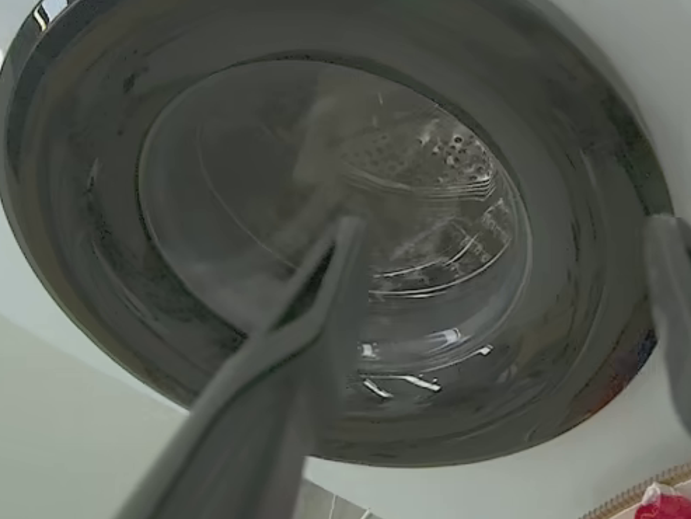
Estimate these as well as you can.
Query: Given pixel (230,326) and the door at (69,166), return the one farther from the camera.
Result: Pixel (230,326).
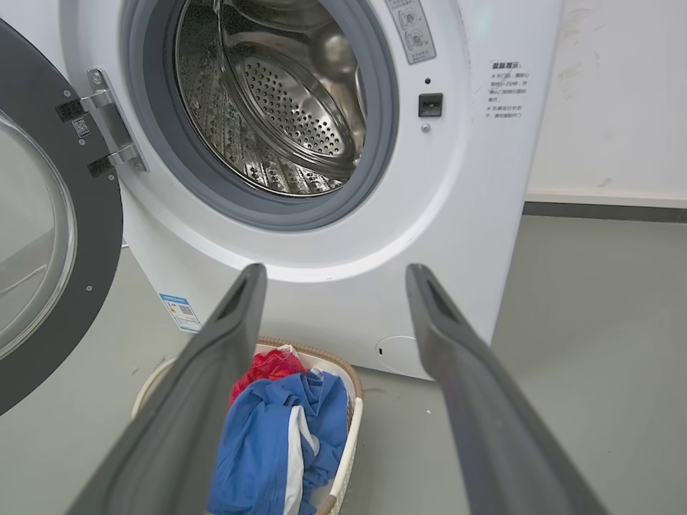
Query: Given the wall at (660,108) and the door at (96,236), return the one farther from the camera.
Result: The wall.
